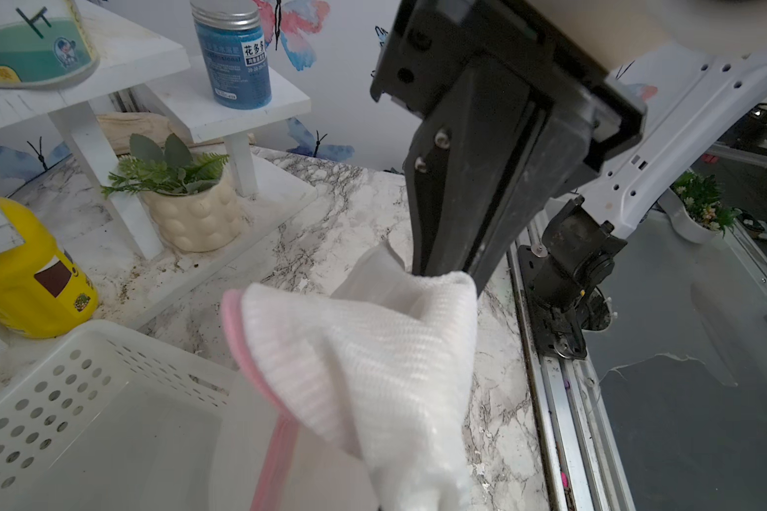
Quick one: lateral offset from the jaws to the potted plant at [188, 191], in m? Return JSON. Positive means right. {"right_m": -0.255}
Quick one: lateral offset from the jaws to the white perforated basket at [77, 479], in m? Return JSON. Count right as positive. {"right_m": -0.288}
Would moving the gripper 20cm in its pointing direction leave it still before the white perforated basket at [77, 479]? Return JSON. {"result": false}
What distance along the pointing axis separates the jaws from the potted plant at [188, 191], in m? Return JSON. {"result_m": 0.322}
